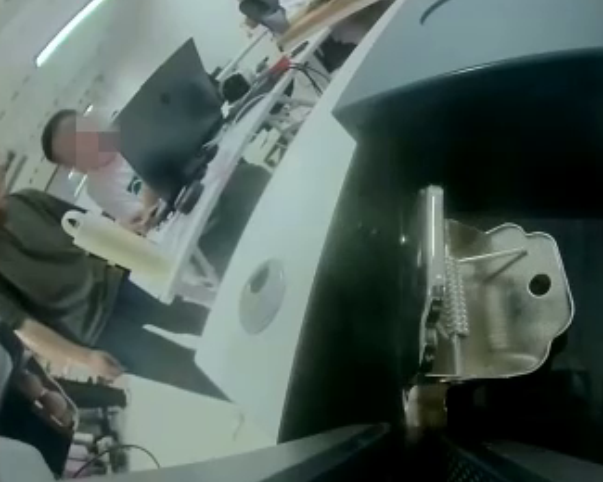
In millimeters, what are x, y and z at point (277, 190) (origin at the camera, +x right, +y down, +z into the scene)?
(-33, -67, 390)

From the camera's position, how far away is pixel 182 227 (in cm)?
72.6

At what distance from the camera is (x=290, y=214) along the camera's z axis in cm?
33.6

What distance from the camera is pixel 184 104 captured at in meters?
0.853

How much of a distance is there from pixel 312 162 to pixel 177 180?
61.8 centimetres

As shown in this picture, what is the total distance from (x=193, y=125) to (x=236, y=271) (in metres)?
0.721

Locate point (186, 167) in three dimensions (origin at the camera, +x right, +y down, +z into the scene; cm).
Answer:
(-35.0, -22.0, 89.0)

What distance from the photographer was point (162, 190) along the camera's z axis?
2.646 ft

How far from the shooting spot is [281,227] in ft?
1.108

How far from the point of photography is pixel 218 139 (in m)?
0.907

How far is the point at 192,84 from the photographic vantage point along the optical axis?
0.864m

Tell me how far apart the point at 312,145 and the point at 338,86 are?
0.129m

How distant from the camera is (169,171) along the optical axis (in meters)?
0.826

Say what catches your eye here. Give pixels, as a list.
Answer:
- small silver spring clamp [490,299]

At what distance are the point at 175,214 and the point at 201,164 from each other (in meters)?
0.155
